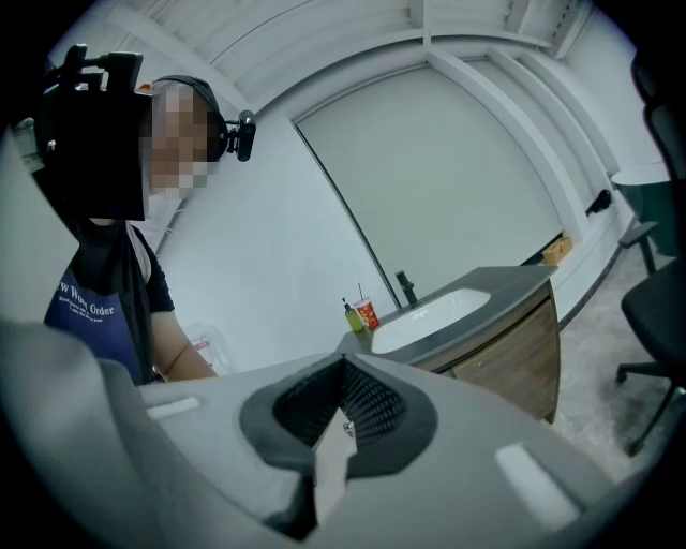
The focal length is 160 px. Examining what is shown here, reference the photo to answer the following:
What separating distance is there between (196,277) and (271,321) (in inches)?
41.26

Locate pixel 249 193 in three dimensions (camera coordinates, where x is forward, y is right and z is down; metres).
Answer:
(1.077, -0.745, -0.631)

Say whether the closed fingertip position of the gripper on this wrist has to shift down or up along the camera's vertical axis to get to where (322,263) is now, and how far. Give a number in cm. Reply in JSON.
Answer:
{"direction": "up", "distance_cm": 12.0}

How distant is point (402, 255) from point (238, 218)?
4.110 ft

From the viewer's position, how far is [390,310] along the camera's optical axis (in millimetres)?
848

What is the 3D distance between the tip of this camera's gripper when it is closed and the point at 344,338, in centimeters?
72.2

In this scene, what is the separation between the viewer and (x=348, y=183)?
3.409 ft

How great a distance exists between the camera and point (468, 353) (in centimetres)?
32.8

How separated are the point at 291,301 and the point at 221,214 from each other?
101.9 centimetres

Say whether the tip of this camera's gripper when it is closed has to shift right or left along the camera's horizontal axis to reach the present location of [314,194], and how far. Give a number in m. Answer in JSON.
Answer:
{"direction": "left", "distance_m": 0.183}

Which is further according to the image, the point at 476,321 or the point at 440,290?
the point at 440,290

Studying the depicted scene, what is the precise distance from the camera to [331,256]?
93.2cm

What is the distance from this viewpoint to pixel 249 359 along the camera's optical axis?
1154mm

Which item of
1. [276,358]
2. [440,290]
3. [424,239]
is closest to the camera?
[440,290]

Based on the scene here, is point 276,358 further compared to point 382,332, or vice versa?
point 276,358

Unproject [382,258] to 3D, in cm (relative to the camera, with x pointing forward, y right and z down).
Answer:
(101.0, 23.5, -9.9)

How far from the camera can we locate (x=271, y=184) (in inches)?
40.22

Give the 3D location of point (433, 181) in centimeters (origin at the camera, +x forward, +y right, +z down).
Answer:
(90.0, 57.9, -60.9)

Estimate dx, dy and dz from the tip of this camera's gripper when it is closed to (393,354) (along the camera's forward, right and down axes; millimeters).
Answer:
(307, 143, 169)

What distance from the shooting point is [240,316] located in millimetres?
1146

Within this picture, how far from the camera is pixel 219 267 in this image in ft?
3.898

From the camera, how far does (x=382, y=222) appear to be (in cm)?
99.9

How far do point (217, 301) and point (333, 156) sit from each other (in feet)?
5.118

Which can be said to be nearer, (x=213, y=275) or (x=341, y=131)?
(x=341, y=131)

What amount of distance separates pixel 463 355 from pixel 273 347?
1161 millimetres

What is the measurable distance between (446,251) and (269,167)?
137.1cm

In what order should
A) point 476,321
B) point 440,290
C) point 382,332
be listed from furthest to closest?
point 440,290, point 382,332, point 476,321
